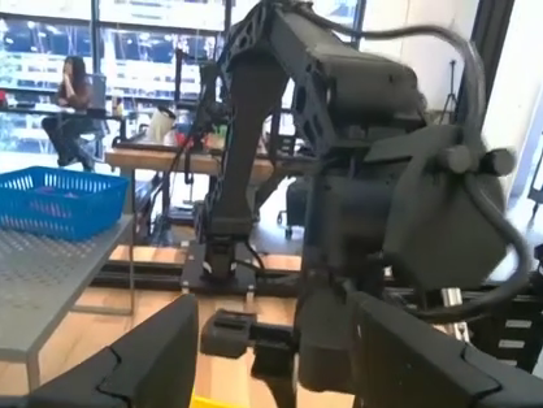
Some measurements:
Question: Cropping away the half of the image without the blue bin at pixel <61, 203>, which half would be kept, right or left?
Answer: left

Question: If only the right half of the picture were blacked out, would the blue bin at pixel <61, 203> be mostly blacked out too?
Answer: no

